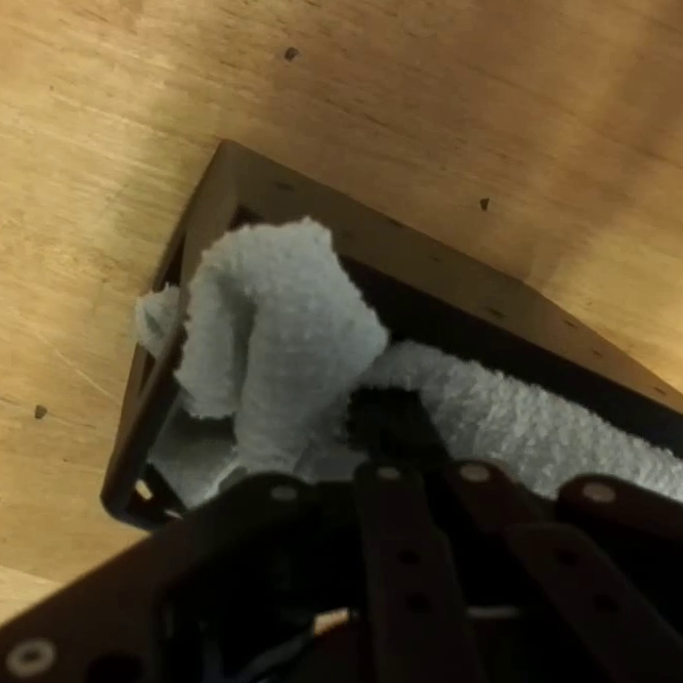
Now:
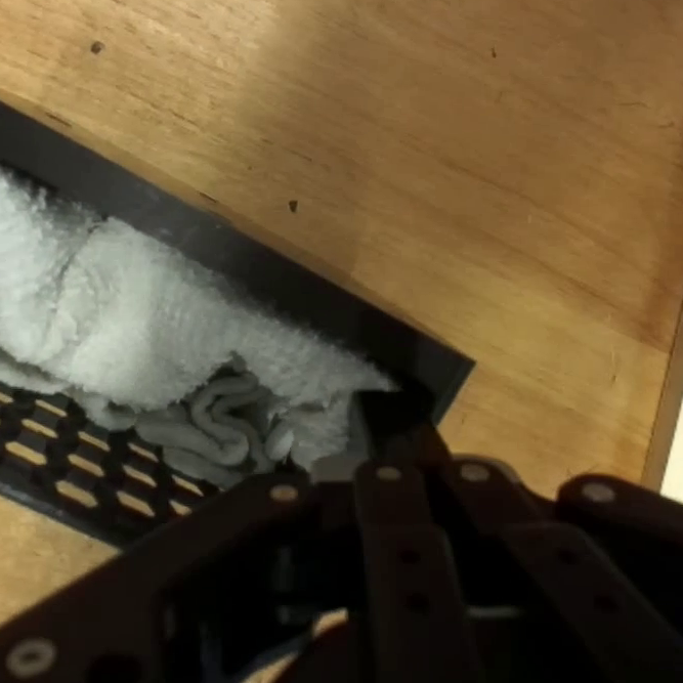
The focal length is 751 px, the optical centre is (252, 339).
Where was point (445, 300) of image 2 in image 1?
[633, 290]
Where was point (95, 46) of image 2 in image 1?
[289, 52]
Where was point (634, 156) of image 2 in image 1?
out of view
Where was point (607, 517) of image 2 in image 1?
on the gripper
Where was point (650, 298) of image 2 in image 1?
out of view
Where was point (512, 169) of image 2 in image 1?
out of view
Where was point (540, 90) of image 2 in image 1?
out of view
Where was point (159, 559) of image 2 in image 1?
on the gripper
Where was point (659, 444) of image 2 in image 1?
out of view
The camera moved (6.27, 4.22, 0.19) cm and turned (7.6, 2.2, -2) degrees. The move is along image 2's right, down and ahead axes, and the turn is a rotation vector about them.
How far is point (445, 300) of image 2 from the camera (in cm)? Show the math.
In image 1: (633, 290)
Lens distortion: small
With the camera's turn undone = (633, 290) rotated by (-7.6, -2.2, 2) degrees = (598, 402)
Disparity in x = 598 − 445 = 153 px
Pixels from centre = 598 − 252 = 346 px
Depth = (focal length × move right − pixels from centre × move ahead) ÷ disparity = (751 × 6.27 − 346 × 0.19) ÷ 153 = (4708.77 − 65.74) ÷ 153 = 4643.03 ÷ 153 = 30.3 cm
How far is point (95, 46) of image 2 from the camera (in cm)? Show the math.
In image 1: (289, 52)
Lens distortion: small
With the camera's turn undone = (289, 52) rotated by (-7.6, -2.2, 2) degrees = (267, 162)
Disparity in x = 267 − 95 = 172 px
Pixels from centre = 267 − 252 = 15 px
Depth = (focal length × move right − pixels from centre × move ahead) ÷ disparity = (751 × 6.27 − 15 × 0.19) ÷ 172 = (4708.77 − 2.85) ÷ 172 = 4705.92 ÷ 172 = 27.4 cm
